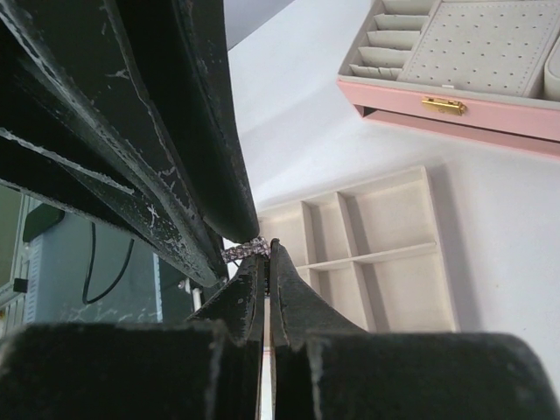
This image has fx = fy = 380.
more distant of pixel 94,56 / pixel 96,173: pixel 96,173
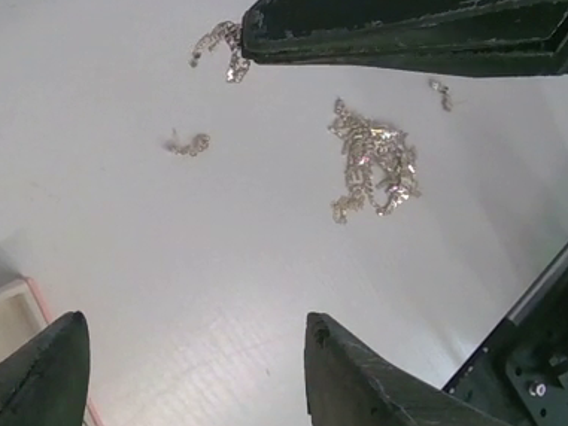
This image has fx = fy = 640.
more distant of pixel 266,152 / pixel 128,344: pixel 266,152
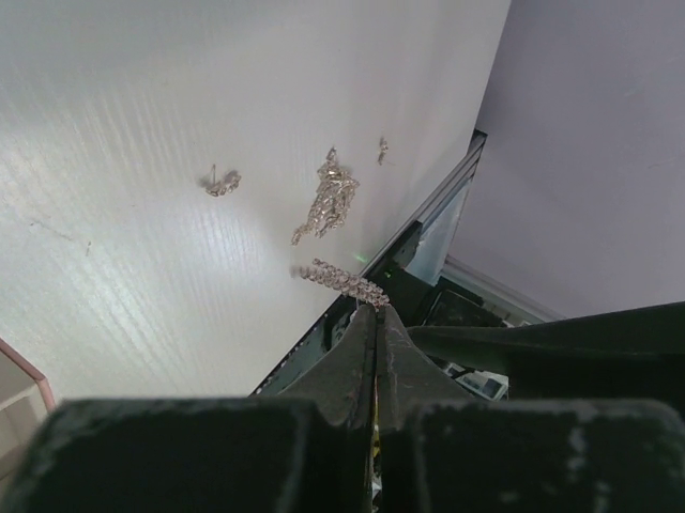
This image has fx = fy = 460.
more distant of pixel 101,181 / pixel 655,283: pixel 655,283
